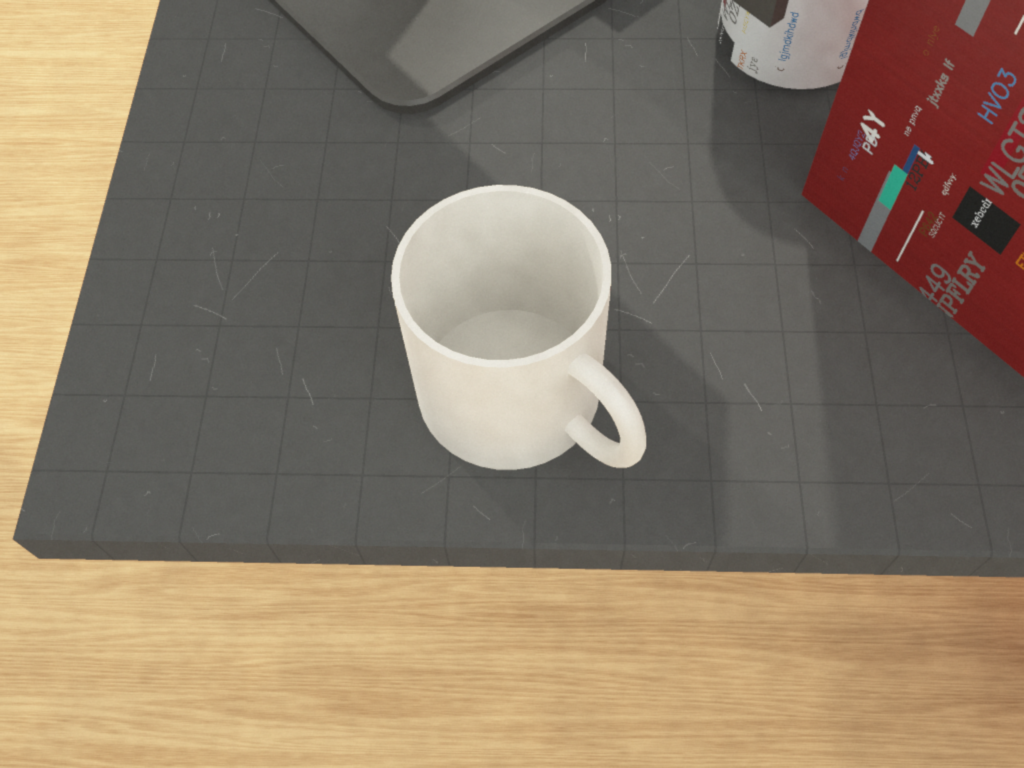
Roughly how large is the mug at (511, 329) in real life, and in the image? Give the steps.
True size ≈ 12.1 cm
Endpoints: (483, 187), (539, 463)
Apparent size = √((539 − 483)² + (463 − 187)²) = 282 px
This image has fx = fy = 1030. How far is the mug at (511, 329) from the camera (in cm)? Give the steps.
Depth = focal length × true size ÷ apparent size = 1030 × 12.1 ÷ 282 = 44.2 cm
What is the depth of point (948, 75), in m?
0.400
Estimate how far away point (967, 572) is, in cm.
44.7
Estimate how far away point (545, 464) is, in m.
0.452
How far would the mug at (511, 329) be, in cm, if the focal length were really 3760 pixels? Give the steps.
Depth = focal length × true size ÷ apparent size = 3760 × 12.1 ÷ 282 = 161.3 cm
